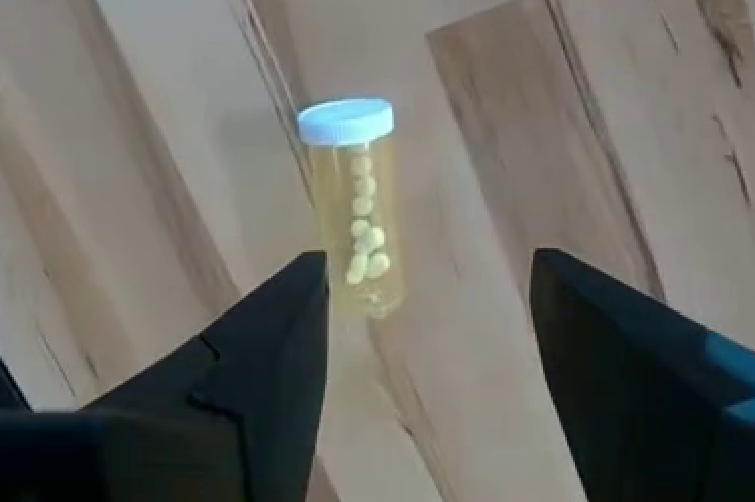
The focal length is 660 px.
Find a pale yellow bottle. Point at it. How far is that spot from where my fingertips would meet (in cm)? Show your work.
Where the fingertips would meet: at (443, 274), depth ≈ 10.9 cm
Pale yellow bottle: at (346, 126), depth ≈ 18.7 cm
Forward = object depth - fingertip depth = 18.7 - 10.9 = 7.8 cm
Right of the fingertips ≈ -2.0 cm
Down from the fingertips ≈ -2.9 cm
Total distance = sqrt(forward^2 + right^2 + down^2) = sqrt(7.8^2 + (-2.0)^2 + (-2.9)^2) = 8.6 cm
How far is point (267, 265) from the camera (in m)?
0.217
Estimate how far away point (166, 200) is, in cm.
21.3
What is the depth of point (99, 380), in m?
0.236
